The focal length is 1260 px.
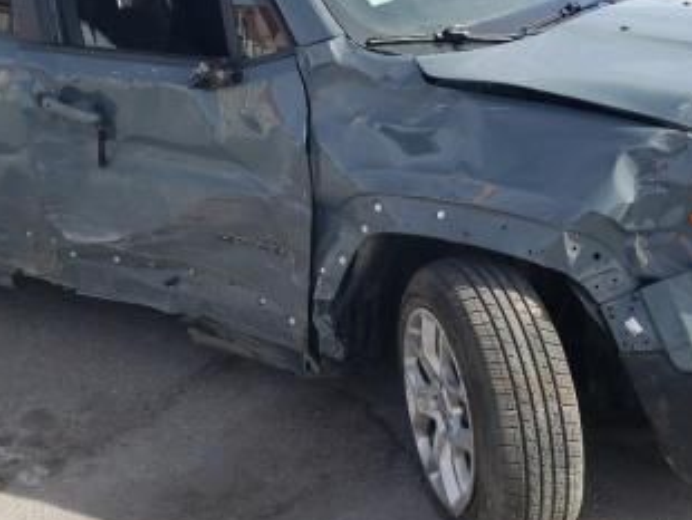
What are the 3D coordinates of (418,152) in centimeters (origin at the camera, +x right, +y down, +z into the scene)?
(19, -28, 328)

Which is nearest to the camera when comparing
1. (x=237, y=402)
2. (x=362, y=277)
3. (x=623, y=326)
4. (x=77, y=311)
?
(x=623, y=326)

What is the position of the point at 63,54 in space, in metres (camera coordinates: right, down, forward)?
(-0.95, -0.69, 4.20)

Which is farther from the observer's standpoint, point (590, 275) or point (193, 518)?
point (193, 518)

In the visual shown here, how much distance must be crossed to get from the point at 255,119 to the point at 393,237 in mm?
580

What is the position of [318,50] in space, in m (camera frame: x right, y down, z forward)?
(-0.08, -0.59, 3.51)

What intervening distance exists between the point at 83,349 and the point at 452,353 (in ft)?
6.85

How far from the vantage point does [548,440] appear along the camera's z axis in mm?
3085

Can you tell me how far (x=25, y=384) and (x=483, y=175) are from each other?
222cm

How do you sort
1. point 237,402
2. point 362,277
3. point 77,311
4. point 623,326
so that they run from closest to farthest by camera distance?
point 623,326 < point 362,277 < point 237,402 < point 77,311

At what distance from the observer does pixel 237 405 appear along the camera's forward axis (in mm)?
4330

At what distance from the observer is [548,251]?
3.03 meters

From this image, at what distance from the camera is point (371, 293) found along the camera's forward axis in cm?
355

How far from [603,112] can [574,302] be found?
576 millimetres

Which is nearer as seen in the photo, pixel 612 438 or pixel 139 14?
pixel 612 438

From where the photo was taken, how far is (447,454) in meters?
3.40

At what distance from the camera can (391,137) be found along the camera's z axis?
10.9 feet

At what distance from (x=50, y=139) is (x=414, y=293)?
1.59m

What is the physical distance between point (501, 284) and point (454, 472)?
1.84 feet

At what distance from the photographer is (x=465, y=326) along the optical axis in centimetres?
313

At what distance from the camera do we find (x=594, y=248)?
117 inches

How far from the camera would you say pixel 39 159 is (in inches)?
170

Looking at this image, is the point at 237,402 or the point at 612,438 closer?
the point at 612,438
